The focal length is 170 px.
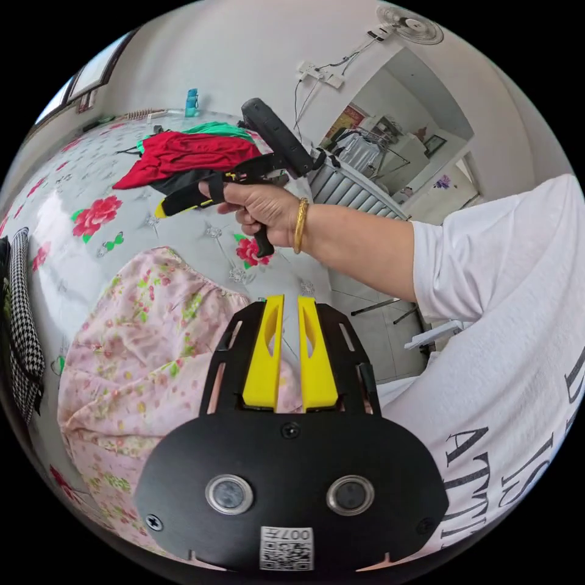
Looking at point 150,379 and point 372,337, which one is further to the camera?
point 372,337

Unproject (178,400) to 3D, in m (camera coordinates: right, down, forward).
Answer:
(-0.144, 0.127, 0.159)

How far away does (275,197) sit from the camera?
0.607 feet

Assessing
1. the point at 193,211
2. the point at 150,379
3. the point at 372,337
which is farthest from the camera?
the point at 372,337

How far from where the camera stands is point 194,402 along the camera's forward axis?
0.168 metres

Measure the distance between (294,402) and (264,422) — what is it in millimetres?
212

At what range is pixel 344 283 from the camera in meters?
1.721

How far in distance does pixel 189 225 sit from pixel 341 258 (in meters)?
0.300

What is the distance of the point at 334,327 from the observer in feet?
0.311

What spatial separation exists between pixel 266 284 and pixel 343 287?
148.4cm

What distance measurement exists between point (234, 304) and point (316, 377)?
220 millimetres

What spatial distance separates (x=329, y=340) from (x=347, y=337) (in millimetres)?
13

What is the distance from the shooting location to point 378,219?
0.187 m

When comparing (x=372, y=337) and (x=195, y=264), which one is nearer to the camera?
(x=195, y=264)

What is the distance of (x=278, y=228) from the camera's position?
8.39 inches

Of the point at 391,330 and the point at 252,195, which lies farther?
the point at 391,330

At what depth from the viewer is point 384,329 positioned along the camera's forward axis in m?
1.759

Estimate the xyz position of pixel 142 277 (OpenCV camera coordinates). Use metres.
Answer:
(-0.242, -0.033, 0.206)

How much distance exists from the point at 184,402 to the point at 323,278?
0.355 meters

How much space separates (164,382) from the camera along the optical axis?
0.161 meters

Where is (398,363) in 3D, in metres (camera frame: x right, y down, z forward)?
(1.208, 0.756, 1.682)

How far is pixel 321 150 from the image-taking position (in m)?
0.976

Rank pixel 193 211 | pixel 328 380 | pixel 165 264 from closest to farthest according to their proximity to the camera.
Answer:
pixel 328 380, pixel 165 264, pixel 193 211
